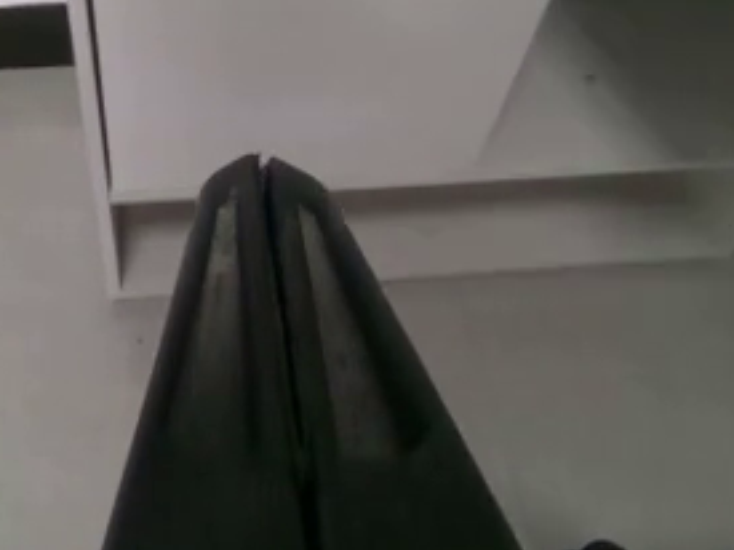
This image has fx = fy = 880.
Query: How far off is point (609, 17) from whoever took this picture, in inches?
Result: I'd estimate 30.1in.
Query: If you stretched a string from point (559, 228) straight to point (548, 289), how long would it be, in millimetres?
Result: Just about 56mm.
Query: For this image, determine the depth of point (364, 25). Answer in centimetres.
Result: 51.1cm or so.
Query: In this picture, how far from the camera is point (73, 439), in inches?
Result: Estimated at 25.4in.
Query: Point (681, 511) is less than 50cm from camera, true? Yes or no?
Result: no
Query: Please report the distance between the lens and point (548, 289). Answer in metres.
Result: 0.815m.
